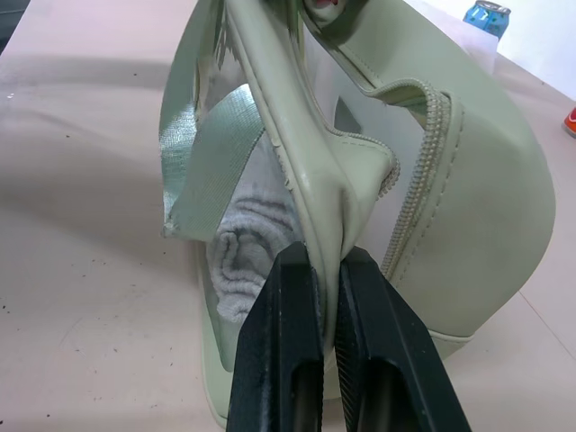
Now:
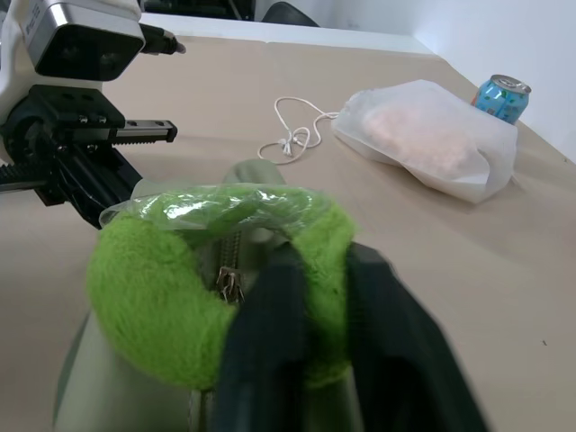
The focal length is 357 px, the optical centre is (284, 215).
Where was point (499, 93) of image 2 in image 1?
[484, 14]
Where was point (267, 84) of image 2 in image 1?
hidden
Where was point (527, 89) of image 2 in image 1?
[508, 11]
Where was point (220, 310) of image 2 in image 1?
out of view
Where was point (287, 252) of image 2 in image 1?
on the gripper
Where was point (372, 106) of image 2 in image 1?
hidden
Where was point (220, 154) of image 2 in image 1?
hidden
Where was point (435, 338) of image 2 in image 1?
on the gripper
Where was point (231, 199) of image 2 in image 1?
out of view
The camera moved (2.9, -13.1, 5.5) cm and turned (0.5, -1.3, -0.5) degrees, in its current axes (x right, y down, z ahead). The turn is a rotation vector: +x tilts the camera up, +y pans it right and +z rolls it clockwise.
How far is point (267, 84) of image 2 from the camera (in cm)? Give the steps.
Same point in image 1: hidden, so can't triangulate
Estimated depth ≈ 51.8 cm
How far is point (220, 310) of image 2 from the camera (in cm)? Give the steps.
Same point in image 1: out of view, so can't triangulate
Estimated depth ≈ 8.5 cm
